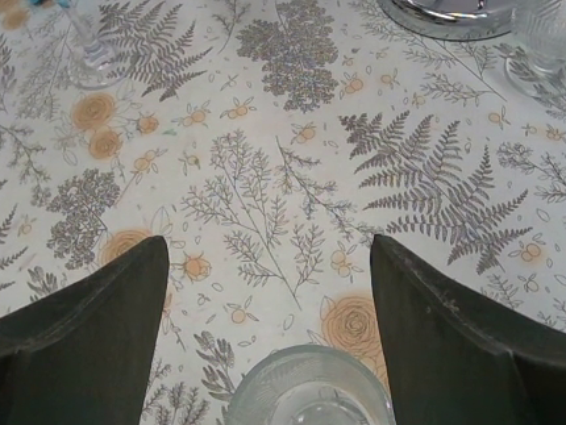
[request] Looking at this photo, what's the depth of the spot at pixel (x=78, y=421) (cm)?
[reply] 8.5 cm.
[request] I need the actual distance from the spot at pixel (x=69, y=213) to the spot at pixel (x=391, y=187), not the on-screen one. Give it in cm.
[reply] 24.7 cm.
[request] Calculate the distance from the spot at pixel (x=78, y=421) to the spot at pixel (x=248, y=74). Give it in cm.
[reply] 38.4 cm.
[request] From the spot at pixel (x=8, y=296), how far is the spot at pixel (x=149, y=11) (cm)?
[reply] 29.2 cm.
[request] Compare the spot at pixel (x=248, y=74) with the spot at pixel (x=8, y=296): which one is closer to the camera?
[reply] The spot at pixel (x=8, y=296).
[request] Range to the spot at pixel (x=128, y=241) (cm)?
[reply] 38.2 cm.
